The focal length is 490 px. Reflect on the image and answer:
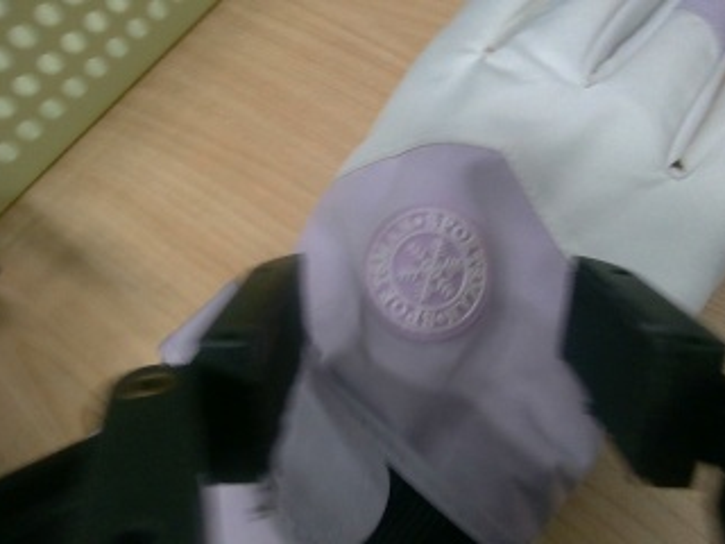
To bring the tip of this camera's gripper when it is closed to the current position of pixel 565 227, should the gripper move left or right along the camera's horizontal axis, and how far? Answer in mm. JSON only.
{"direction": "right", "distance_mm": 33}

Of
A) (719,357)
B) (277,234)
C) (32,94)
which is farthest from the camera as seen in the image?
(32,94)

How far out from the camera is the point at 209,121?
0.827ft

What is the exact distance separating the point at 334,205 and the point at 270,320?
60 millimetres

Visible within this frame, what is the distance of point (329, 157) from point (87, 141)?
0.444 feet

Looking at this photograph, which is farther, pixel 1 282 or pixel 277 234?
pixel 1 282

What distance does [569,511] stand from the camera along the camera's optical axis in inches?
5.89

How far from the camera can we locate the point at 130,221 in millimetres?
237

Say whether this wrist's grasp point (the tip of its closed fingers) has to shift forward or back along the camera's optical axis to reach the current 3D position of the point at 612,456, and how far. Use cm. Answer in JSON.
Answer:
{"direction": "forward", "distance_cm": 4.0}

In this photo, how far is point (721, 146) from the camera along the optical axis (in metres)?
0.110

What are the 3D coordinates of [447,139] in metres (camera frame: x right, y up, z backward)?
(0.021, 0.033, -0.120)

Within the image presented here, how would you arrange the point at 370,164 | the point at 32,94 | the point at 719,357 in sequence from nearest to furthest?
the point at 719,357, the point at 370,164, the point at 32,94

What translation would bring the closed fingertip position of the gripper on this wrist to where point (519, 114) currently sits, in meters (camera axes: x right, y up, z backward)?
(0.024, 0.045, -0.007)

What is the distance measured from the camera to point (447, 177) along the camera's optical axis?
114mm

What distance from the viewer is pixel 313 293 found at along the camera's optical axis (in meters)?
0.108

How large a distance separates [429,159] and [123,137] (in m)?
0.204

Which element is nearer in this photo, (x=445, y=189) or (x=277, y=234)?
(x=445, y=189)

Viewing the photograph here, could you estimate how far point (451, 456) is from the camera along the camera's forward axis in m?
0.106

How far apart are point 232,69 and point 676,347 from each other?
258 millimetres

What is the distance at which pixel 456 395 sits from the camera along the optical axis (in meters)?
0.108

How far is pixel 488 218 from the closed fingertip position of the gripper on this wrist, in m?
0.024

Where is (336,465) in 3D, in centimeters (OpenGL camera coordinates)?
(-0.6, -4.3, -10.9)

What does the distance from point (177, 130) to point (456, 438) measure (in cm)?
21.6

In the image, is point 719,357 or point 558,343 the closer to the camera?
point 719,357

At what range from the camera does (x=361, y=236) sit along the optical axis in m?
0.118

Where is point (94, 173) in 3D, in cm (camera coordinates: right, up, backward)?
(-13.5, 5.0, -25.4)

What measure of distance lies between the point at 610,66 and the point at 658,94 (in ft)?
0.045
